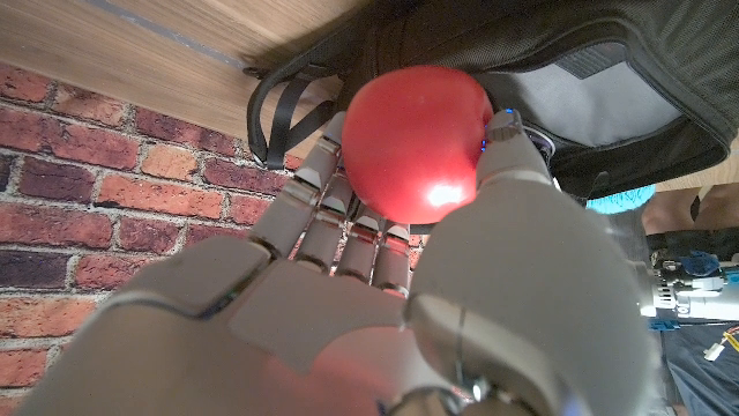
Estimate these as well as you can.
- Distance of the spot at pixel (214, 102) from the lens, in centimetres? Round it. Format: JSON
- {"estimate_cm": 45}
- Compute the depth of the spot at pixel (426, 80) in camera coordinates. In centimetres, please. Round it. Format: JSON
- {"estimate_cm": 11}
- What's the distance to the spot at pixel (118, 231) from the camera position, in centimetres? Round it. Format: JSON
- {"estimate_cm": 48}
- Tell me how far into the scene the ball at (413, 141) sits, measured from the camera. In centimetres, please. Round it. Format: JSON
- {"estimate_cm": 10}
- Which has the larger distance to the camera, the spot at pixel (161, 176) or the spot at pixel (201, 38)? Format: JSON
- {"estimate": "spot at pixel (161, 176)"}
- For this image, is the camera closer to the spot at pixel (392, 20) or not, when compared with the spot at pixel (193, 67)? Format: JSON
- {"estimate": true}
